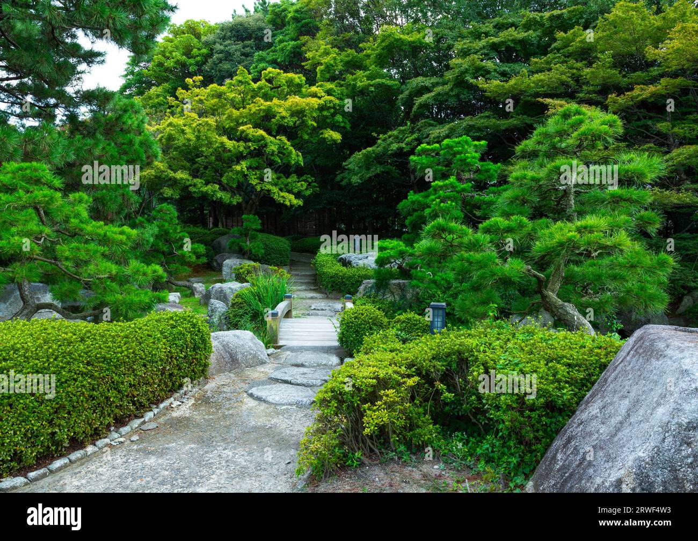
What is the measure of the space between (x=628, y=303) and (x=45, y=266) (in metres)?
7.63

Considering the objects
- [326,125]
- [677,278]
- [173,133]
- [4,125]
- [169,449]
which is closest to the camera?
[169,449]

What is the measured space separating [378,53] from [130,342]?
14813 mm

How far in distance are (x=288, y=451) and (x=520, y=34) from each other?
1386 centimetres

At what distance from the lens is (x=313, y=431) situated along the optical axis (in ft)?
11.3

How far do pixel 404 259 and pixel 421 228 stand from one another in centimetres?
67

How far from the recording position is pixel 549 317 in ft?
23.6

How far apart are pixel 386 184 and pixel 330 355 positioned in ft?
45.1

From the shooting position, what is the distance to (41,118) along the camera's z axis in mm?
7820

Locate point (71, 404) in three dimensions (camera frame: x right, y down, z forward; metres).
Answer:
(-2.33, 1.12, 3.75)

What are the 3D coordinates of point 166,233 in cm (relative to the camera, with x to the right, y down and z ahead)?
(-508, -103, 1239)

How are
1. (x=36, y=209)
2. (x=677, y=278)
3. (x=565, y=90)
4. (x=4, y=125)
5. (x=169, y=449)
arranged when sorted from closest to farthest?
(x=169, y=449) → (x=36, y=209) → (x=4, y=125) → (x=677, y=278) → (x=565, y=90)

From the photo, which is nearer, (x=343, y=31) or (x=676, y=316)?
(x=676, y=316)

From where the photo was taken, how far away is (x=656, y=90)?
952cm

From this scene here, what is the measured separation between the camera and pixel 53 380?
367 cm

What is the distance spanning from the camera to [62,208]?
220 inches

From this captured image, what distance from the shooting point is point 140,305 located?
6035 mm

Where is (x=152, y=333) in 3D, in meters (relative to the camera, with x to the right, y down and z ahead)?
(-2.14, 0.69, 4.86)

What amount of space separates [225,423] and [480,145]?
6068 mm

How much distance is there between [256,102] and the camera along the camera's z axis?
1525 cm

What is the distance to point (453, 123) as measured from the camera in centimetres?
1375

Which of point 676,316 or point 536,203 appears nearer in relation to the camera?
point 536,203
